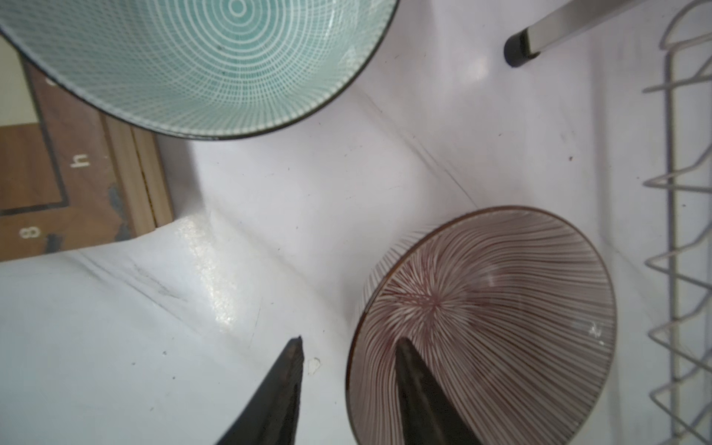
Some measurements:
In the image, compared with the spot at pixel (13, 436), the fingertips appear higher.
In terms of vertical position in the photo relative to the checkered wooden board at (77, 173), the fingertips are further down.
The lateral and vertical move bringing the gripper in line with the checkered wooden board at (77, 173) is 9.5 cm left and 5.8 cm up.
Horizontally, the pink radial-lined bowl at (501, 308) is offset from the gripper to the right.
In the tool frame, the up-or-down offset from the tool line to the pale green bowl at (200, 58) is 9.4 cm up.
